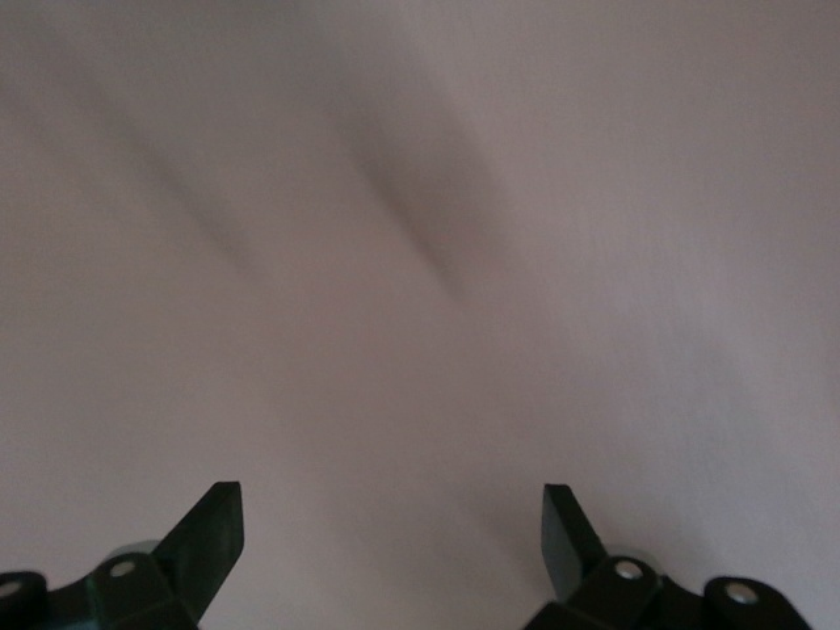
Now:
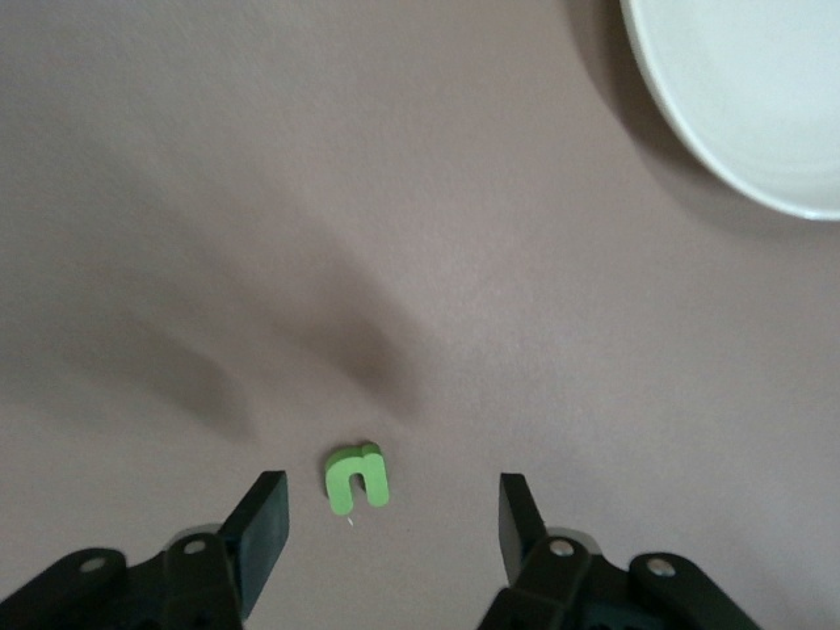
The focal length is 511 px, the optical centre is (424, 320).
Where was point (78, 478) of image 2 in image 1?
[450, 587]
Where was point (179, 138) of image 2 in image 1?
[563, 448]
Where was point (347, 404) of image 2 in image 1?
hidden
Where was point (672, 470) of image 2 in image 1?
out of view
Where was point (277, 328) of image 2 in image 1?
hidden
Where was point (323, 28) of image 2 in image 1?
[669, 407]
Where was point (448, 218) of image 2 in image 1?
[715, 511]
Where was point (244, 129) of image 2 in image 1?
[602, 449]
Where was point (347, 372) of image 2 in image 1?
hidden
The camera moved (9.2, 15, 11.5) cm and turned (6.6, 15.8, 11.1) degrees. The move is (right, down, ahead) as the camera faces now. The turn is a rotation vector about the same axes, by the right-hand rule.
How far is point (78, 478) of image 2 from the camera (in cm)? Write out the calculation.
Same point in image 1: (450, 587)
Lens distortion: small
Without the rotation = (450, 587) rotated by (-6.6, -15.8, -11.1) degrees = (367, 673)
Disparity in x = 367 − 78 = 289 px
Pixels from centre = 367 − 424 = -57 px
Depth = (focal length × move right − pixels from centre × move ahead) ÷ disparity = (511 × 9.2 − (-57) × 11.5) ÷ 289 = (4701.2 − (-655.5)) ÷ 289 = 5356.7 ÷ 289 = 18.5 cm
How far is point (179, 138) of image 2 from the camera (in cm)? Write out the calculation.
Same point in image 1: (563, 448)
Lens distortion: small
Without the rotation = (563, 448) rotated by (-6.6, -15.8, -11.1) degrees = (449, 490)
Disparity in y = 490 − 138 = 352 px
Pixels from centre = 490 − 320 = 170 px
Depth = (focal length × move down − pixels from centre × move ahead) ÷ disparity = (511 × 15 − 170 × 11.5) ÷ 352 = (7665 − 1955) ÷ 352 = 5710 ÷ 352 = 16.2 cm
